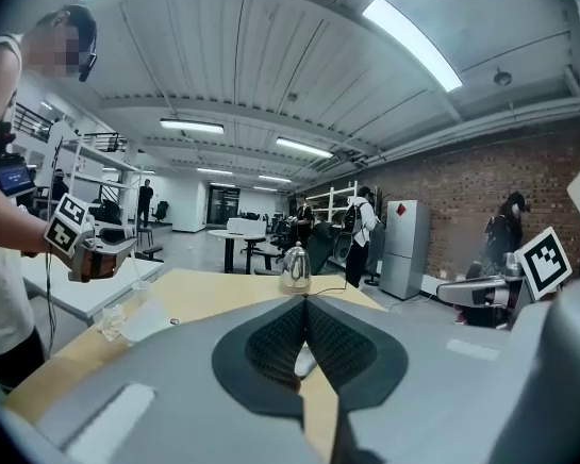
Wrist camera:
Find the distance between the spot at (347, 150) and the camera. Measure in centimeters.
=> ~330.7 cm
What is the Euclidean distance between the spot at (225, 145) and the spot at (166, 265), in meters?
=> ~3.076 m
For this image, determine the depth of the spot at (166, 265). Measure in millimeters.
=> ~2684 mm
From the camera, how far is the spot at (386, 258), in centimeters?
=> ~230.5 cm
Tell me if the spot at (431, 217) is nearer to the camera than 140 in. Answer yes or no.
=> yes
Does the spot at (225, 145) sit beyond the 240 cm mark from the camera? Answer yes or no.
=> yes
